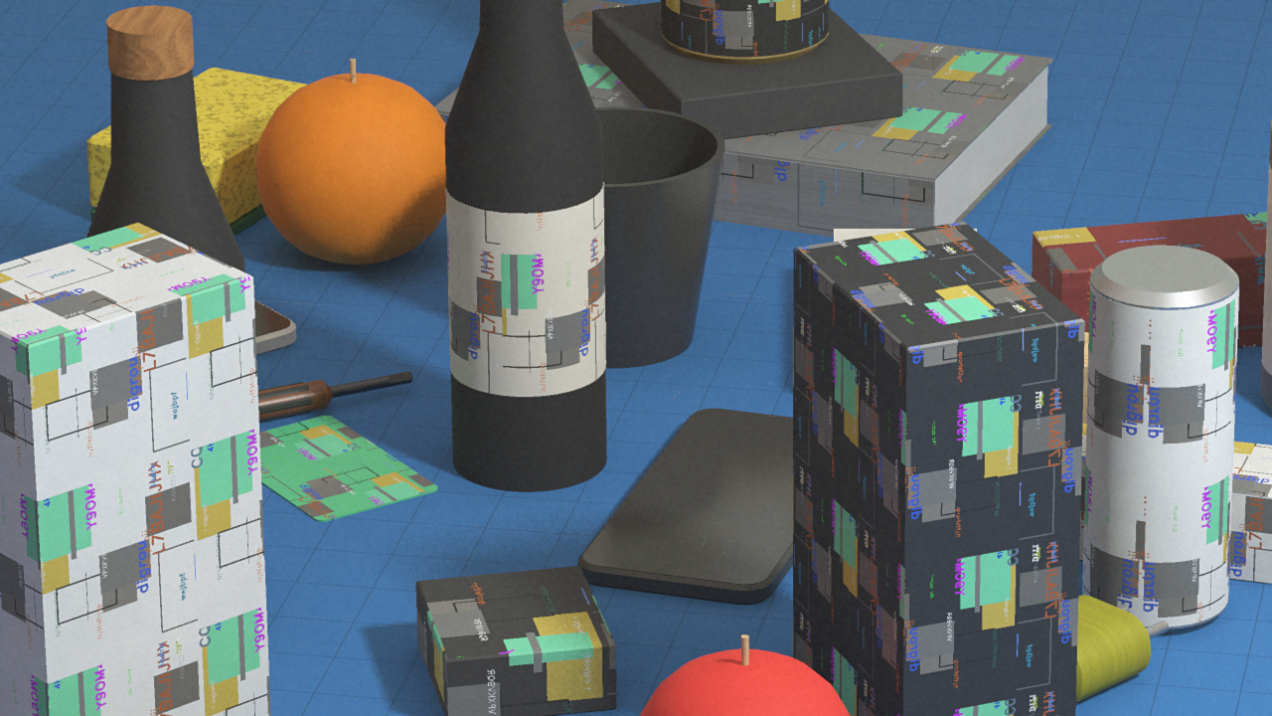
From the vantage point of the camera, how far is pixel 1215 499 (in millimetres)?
2008

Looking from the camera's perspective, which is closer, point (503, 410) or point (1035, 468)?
point (1035, 468)

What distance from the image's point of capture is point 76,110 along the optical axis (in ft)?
8.314

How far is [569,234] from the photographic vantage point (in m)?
2.109

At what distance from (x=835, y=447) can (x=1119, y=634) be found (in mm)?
140

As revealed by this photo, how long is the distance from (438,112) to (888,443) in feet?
2.016

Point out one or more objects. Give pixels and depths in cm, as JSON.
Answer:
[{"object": "can", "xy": [1161, 434], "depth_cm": 198.9}]

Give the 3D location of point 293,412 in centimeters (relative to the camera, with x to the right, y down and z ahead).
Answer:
(-13.6, 2.1, 221.0)

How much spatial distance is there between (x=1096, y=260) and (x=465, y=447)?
280 mm

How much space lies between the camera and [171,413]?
1.883m

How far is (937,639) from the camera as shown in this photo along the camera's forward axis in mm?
1881

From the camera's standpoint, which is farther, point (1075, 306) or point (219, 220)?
point (1075, 306)

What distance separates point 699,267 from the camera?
225.5cm

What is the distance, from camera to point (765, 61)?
2425mm

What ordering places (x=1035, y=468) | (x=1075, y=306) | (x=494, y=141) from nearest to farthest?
(x=1035, y=468) < (x=494, y=141) < (x=1075, y=306)

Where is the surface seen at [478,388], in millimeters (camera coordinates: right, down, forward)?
(-60, 12, 2135)

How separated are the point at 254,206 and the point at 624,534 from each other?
1.225 ft

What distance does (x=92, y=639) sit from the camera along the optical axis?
74.42 inches
